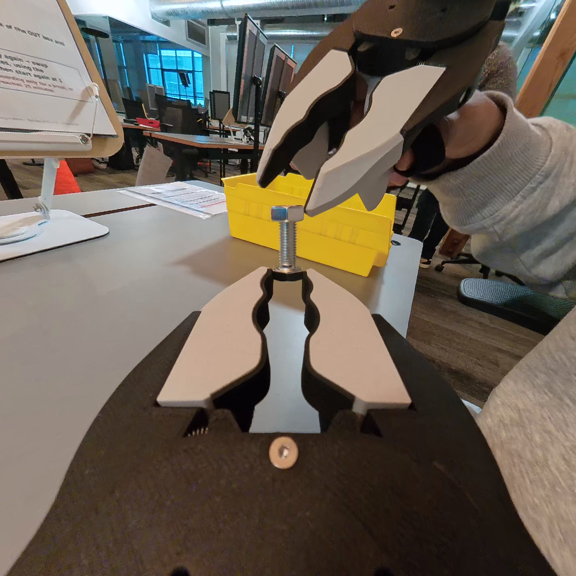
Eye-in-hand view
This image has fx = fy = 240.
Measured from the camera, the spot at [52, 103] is 0.31 m away.
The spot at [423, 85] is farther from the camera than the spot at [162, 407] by 0.05 m.
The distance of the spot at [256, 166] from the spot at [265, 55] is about 0.44 m.
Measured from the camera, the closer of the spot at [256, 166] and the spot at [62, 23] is the spot at [62, 23].
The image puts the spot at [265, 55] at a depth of 1.05 m.
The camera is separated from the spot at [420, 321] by 1.57 m.
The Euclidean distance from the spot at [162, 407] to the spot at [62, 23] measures 0.53 m.
